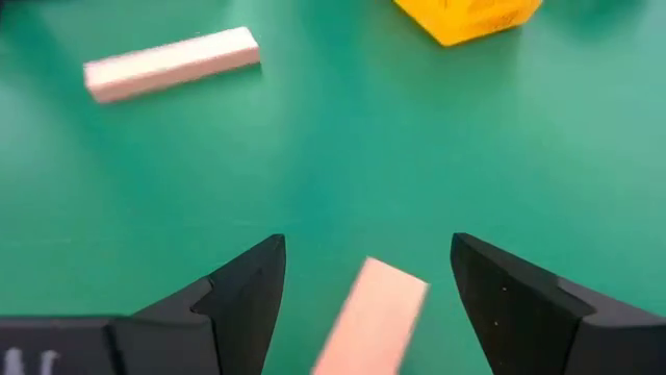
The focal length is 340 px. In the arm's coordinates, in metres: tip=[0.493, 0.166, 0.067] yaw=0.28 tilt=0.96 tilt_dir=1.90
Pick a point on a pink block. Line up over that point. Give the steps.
Pink block: pixel (370, 319)
Spot straight below the gripper: (366, 305)
Gap right in the image ≈ 0.001 m
Gap up in the image ≈ -0.007 m
Image right, in the arm's axes = (cos(yaw), sin(yaw)) = (cos(0.28), sin(0.28)) = (0.961, 0.276)
Image up, in the arm's axes = (-sin(yaw), cos(yaw)) = (-0.276, 0.961)
Move = gap right · image right + gap up · image up = 0.001 · (0.961, 0.276) + (-0.007) · (-0.276, 0.961) = (0.003, -0.006) m
Target = tip + move = (0.493, 0.166) + (0.003, -0.006) = (0.496, 0.160) m
Distance to move = √(0.003² + (-0.006)²) = 0.007 m
Lined up already (within 0.02 m)? 0.007 < 0.02, so yes
